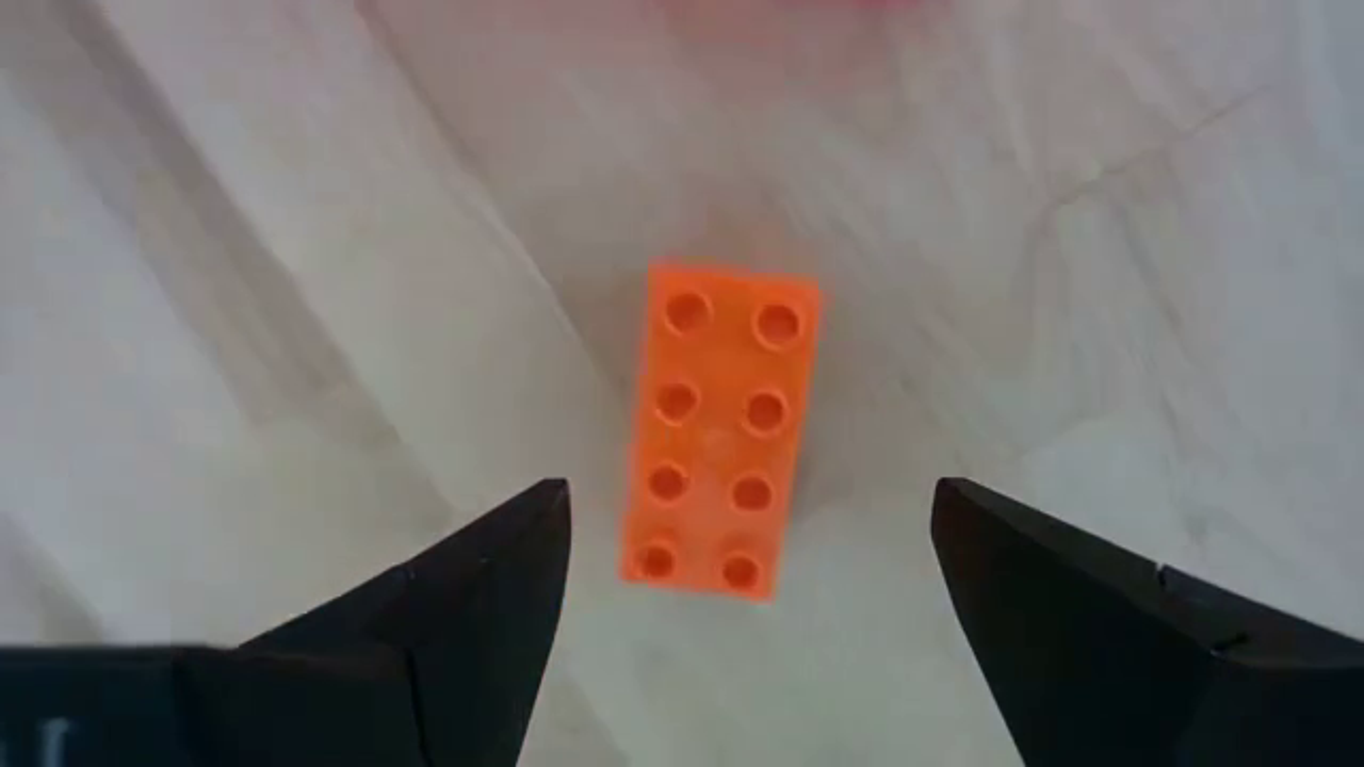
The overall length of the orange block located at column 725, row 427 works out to 63 mm.
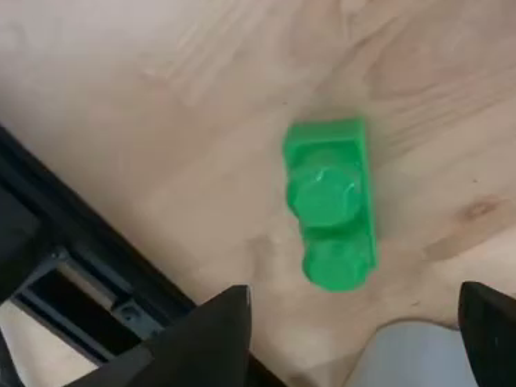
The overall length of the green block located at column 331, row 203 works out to 68 mm.
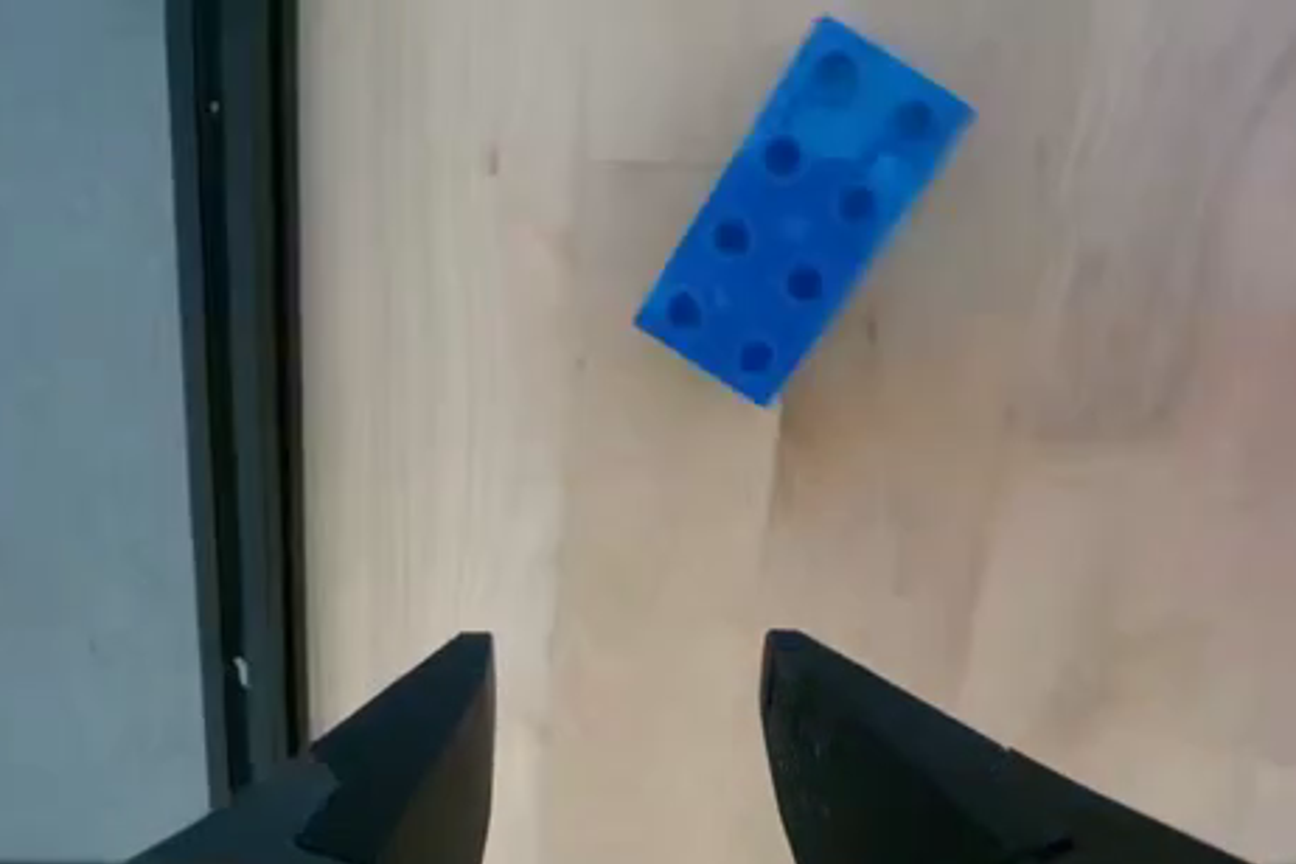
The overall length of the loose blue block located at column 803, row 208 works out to 62 mm.
